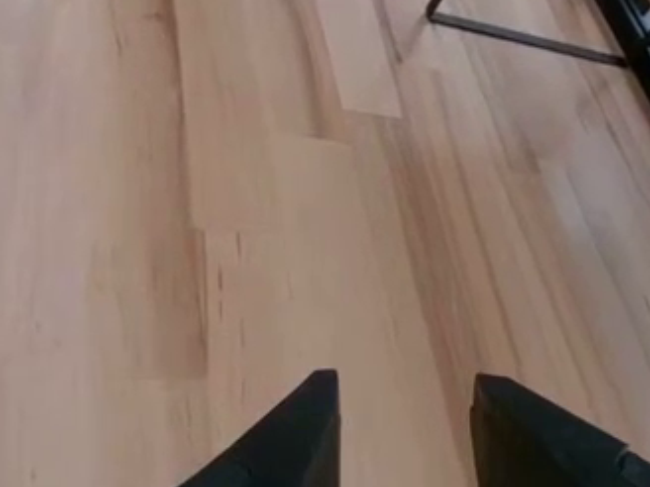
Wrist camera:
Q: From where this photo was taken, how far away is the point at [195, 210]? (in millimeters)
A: 307 mm
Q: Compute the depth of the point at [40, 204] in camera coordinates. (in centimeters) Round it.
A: 28 cm
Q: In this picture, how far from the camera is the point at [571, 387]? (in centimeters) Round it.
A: 33 cm
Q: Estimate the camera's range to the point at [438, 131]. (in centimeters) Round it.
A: 41 cm
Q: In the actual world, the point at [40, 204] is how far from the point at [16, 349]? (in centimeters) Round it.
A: 7 cm
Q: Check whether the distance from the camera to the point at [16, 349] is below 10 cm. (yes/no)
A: No
